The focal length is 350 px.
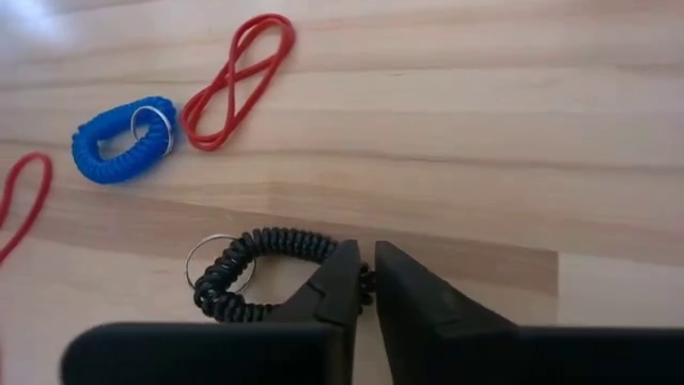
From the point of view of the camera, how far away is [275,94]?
15.3 centimetres

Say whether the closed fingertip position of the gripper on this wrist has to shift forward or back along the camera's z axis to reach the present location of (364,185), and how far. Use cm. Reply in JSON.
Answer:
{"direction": "forward", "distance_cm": 1.9}

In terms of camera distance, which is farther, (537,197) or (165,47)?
(165,47)

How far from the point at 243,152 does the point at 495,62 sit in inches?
4.15

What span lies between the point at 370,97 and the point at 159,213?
106mm

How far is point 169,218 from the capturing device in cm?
15.3

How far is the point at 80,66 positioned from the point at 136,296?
15.1cm

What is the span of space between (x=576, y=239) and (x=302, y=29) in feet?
0.448

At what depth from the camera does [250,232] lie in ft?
0.450

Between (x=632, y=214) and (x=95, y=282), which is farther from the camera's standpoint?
(x=95, y=282)

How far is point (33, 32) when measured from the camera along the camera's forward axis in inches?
9.26

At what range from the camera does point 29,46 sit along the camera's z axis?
0.762ft

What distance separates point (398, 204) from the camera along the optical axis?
0.122 metres

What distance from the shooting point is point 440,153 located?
0.122 meters

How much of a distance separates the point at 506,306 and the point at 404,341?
0.042 meters

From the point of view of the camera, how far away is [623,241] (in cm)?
9.8

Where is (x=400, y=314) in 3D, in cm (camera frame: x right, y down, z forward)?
(1.4, 2.8, 8.1)

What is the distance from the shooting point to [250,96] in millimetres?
153

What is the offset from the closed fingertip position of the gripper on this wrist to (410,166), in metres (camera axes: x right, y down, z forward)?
(0.015, -0.029, 0.015)

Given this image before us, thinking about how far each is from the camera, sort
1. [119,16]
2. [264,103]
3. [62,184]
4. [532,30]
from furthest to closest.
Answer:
[119,16], [62,184], [264,103], [532,30]

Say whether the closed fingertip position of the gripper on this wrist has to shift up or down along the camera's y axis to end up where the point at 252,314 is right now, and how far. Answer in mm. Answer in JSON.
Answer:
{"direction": "down", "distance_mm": 20}

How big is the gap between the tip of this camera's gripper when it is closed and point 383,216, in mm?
18

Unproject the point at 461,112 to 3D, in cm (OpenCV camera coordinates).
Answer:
(4.4, -2.9, 12.4)

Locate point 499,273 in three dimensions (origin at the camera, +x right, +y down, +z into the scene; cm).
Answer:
(4.9, 2.4, 10.6)

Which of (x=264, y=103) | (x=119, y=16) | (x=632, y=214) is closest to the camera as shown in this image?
(x=632, y=214)

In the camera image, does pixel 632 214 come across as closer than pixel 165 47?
Yes

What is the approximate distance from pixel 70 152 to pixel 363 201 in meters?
0.169
